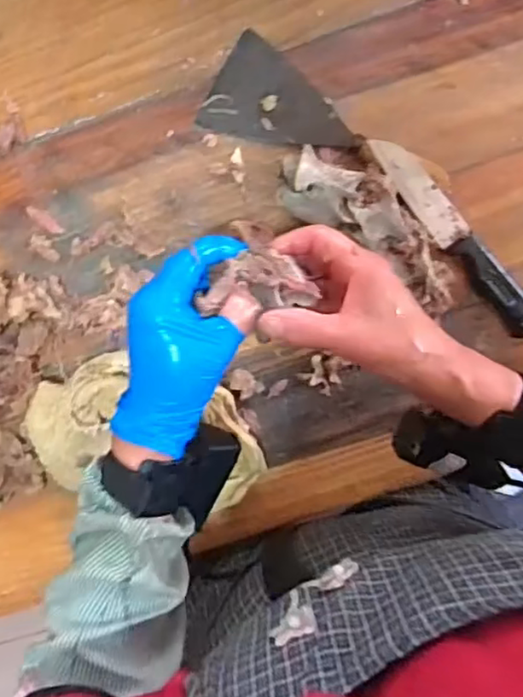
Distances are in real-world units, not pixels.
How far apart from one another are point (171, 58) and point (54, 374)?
29.7cm

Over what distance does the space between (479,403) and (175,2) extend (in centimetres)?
39.8

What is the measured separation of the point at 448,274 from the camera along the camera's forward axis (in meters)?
0.536

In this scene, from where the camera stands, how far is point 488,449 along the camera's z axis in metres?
0.421

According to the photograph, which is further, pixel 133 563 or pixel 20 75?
pixel 20 75

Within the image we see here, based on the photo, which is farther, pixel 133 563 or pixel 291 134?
pixel 291 134

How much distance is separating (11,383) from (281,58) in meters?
0.362

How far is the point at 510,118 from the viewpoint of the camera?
549mm

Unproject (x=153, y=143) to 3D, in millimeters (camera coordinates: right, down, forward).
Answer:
(-94, -180, 525)

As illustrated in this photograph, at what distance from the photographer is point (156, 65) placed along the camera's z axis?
51.5cm

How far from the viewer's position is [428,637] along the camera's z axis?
0.284m

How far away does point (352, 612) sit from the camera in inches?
12.79

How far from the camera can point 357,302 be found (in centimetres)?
39.2

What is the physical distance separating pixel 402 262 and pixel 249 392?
16.9cm

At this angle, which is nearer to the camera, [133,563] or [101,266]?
[133,563]

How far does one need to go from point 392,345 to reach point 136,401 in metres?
0.159

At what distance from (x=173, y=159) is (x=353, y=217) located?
6.31 inches

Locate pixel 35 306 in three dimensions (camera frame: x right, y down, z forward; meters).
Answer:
(-0.195, -0.037, 0.520)

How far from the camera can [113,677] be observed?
1.267ft

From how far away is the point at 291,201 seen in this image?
0.531m

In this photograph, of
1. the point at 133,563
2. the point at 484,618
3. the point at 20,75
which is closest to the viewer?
the point at 484,618

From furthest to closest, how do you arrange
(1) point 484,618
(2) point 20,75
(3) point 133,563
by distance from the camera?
(2) point 20,75, (3) point 133,563, (1) point 484,618

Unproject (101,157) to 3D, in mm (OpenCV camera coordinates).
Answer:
(-140, -168, 523)
